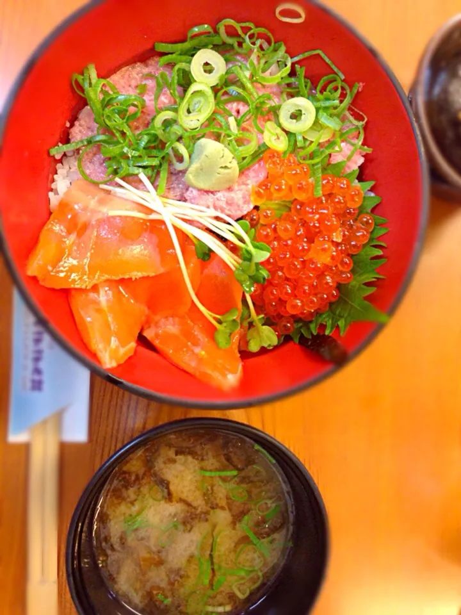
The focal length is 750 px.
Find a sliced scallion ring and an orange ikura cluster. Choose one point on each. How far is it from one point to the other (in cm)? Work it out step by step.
Sliced scallion ring: at (196, 106), depth ≈ 31.0 cm
Orange ikura cluster: at (305, 241), depth ≈ 30.1 cm
Difference in the image plane ≈ 7.2 cm
Depth difference = 31.0 - 30.1 = 0.9 cm
Straight-line distance = √(difference in the image plane² + depth difference²) = √(7.2² + 0.9²) = 7.3 cm
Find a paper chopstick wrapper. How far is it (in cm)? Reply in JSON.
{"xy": [44, 380], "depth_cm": 32.7}
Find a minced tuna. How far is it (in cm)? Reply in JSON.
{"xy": [175, 182], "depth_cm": 31.5}
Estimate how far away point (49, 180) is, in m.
0.311
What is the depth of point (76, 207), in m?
0.303
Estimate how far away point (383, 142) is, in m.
0.308
